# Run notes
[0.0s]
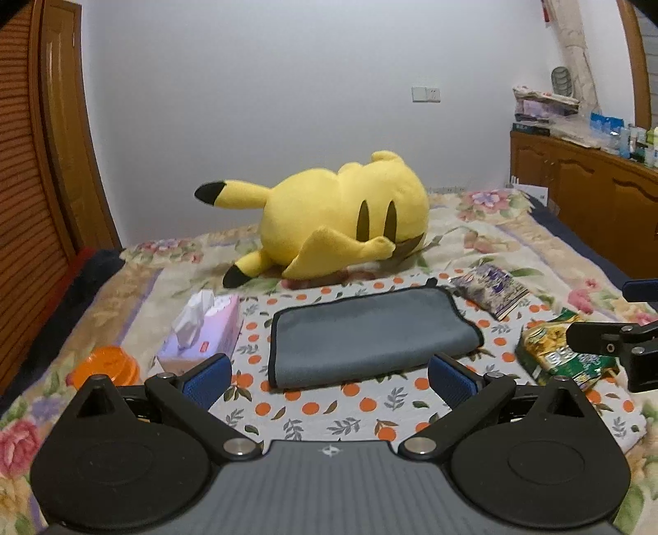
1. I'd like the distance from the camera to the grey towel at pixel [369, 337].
45 cm
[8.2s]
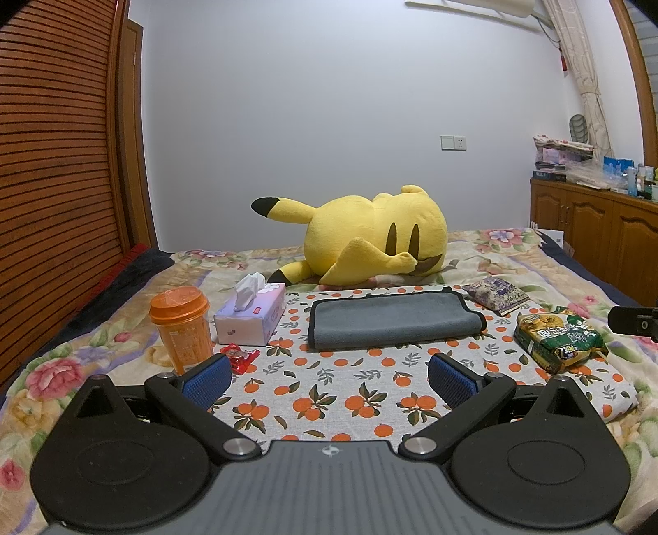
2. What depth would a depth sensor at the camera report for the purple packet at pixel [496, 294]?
57 cm
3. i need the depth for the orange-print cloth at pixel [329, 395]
39 cm
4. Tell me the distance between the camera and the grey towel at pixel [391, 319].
55 cm
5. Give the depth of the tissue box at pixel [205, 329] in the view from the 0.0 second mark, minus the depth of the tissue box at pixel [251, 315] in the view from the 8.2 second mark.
-7 cm
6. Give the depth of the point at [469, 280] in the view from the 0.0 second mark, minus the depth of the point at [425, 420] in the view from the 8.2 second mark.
20 cm
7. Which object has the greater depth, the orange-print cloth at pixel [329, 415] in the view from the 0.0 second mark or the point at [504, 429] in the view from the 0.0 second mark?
the orange-print cloth at pixel [329, 415] in the view from the 0.0 second mark
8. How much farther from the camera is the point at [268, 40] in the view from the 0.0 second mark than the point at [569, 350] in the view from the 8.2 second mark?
88 cm
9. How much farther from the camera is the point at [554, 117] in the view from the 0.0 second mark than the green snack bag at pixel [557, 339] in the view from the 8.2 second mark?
82 cm
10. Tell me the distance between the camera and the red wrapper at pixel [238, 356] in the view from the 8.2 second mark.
46 cm
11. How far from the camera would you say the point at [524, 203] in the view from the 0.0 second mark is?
92 cm
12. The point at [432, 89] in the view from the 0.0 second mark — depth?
144 cm
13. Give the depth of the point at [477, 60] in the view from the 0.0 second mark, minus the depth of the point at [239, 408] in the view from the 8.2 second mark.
97 cm
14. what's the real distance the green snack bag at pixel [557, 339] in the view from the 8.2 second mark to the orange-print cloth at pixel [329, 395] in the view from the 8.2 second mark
36 cm
